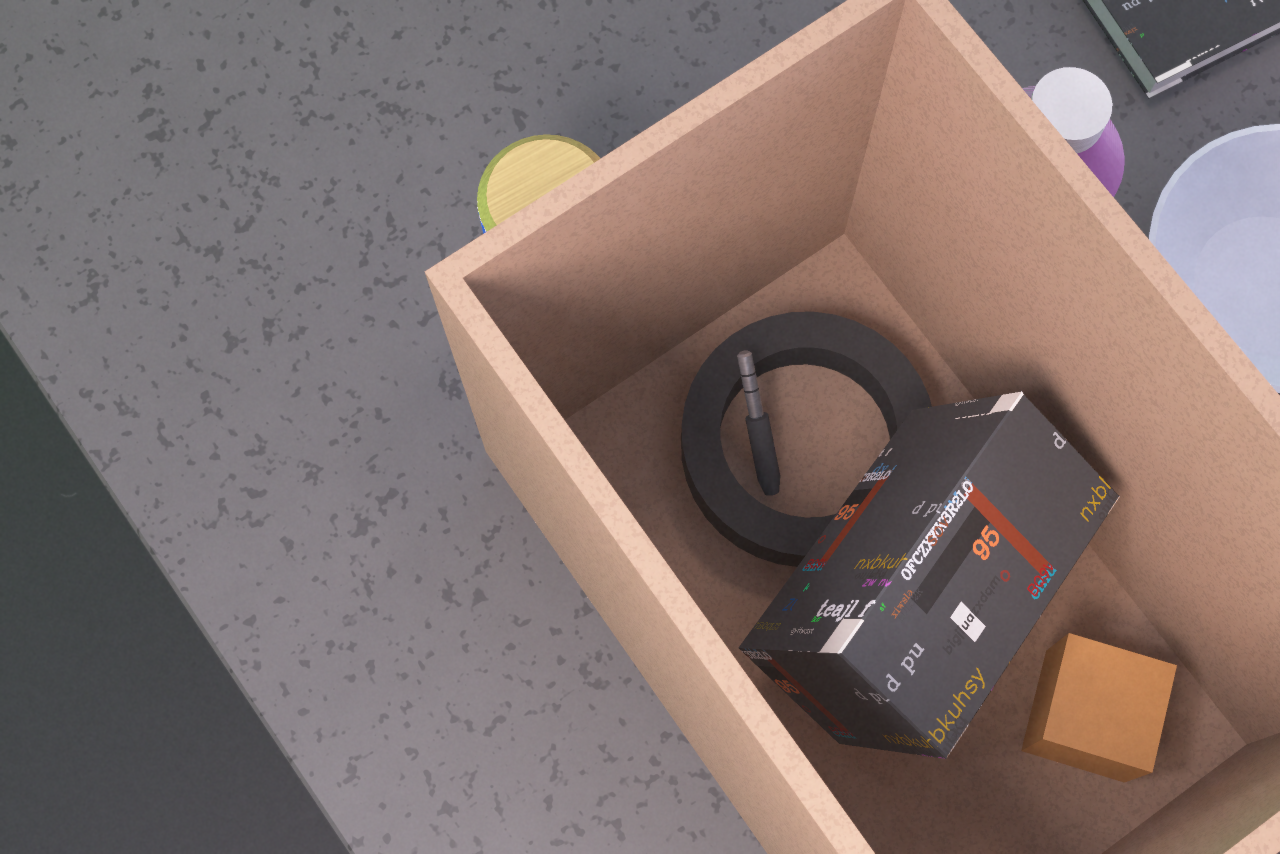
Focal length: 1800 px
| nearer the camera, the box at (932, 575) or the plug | The box |
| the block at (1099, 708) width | 0.053 metres |
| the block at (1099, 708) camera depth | 0.718 metres |
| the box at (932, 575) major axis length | 0.147 metres |
